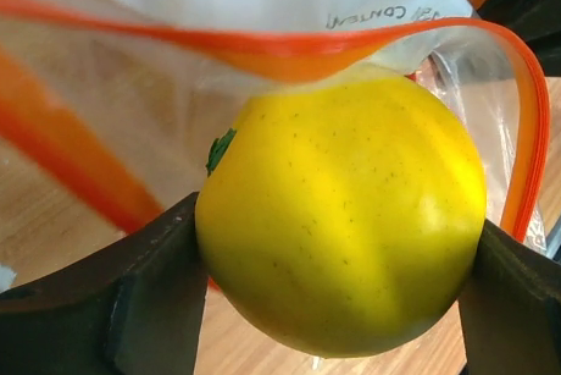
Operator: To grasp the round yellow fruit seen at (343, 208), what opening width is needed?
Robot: About 7.1 cm across.
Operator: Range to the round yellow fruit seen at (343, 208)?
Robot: The depth is 10.1 cm.
